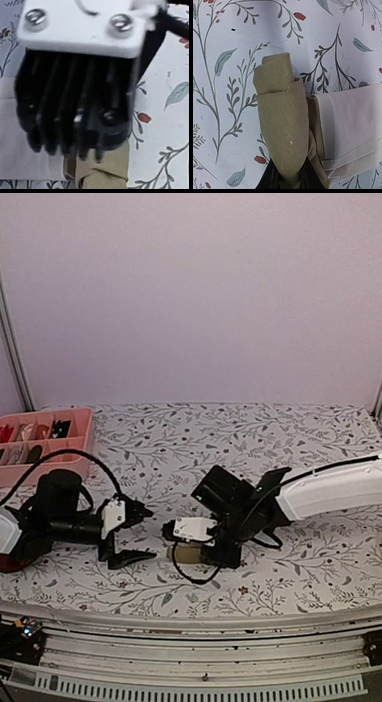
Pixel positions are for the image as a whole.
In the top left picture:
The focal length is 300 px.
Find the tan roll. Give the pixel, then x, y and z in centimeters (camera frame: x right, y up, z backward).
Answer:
[106,187], at (0.7, -4.9, -15.4)

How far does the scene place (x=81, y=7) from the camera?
0.087 metres

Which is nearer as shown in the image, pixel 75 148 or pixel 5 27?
pixel 75 148

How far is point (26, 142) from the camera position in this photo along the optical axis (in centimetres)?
22.1

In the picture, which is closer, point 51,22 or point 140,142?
point 51,22

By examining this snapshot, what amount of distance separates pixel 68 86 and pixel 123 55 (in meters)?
0.017

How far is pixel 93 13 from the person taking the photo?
0.086 meters

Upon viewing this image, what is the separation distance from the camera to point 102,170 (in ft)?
0.514

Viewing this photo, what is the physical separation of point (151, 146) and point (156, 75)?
0.198 ft

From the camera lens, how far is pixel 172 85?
228 mm

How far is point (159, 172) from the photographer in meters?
0.191

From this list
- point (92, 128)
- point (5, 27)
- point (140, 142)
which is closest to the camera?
point (92, 128)

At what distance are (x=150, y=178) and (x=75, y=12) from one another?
13.6 cm

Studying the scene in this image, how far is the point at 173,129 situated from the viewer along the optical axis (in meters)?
0.207

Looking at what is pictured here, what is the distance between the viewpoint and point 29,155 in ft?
0.701

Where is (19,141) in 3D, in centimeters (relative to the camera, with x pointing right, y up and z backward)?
(-5.6, -3.6, -22.2)

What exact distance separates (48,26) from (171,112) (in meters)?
0.151

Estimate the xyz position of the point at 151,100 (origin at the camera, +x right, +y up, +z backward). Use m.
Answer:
(0.042, -0.005, -0.224)
